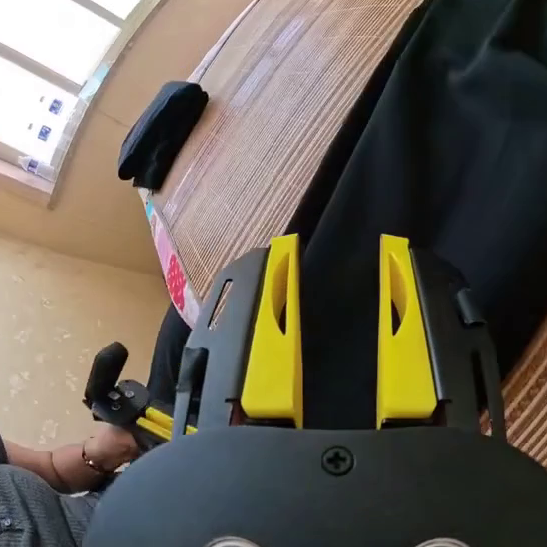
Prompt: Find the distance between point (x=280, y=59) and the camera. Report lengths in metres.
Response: Looks like 0.477m.

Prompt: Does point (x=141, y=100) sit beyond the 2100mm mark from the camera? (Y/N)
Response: N

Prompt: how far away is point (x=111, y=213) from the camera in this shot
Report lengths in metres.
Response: It's 1.476m away.

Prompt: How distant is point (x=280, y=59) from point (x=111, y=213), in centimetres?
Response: It's about 137.9cm.

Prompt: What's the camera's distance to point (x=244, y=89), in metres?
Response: Close to 0.548m.

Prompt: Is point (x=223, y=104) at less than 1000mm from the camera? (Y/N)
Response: Y

